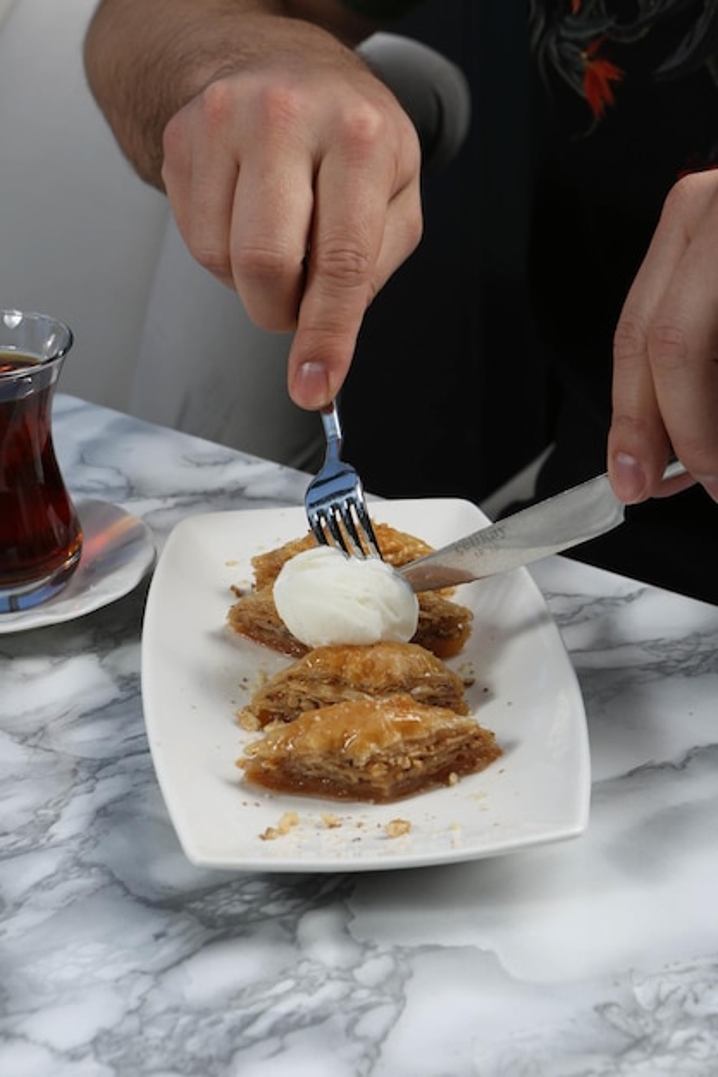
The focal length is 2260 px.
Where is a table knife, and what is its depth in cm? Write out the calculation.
Position in the image: (526, 537)
Edges: (408, 582), (684, 472)
Apparent size = √((684 - 408)² + (582 - 472)²) = 297 px
Real size ≈ 10.5 cm
Depth = focal length · real size / apparent size = 2260 · 10.5 / 297 = 79.9 cm
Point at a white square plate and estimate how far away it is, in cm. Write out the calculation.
Position in the image: (355, 830)
Edges: (145, 671), (586, 761)
Apparent size = √((586 - 145)² + (761 - 671)²) = 450 px
Real size ≈ 15.1 cm
Depth = focal length · real size / apparent size = 2260 · 15.1 / 450 = 75.8 cm
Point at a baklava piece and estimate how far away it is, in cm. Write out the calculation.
Position in the image: (369, 749)
Edges: (238, 763), (493, 742)
Apparent size = √((493 - 238)² + (763 - 742)²) = 256 px
Real size ≈ 8.3 cm
Depth = focal length · real size / apparent size = 2260 · 8.3 / 256 = 73.3 cm
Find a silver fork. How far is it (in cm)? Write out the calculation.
Position in the image: (340, 499)
Edges: (322, 408), (350, 554)
Apparent size = √((350 - 322)² + (554 - 408)²) = 149 px
Real size ≈ 5.7 cm
Depth = focal length · real size / apparent size = 2260 · 5.7 / 149 = 86.5 cm
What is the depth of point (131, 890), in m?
0.71
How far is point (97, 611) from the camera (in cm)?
88.2
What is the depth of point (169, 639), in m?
0.82
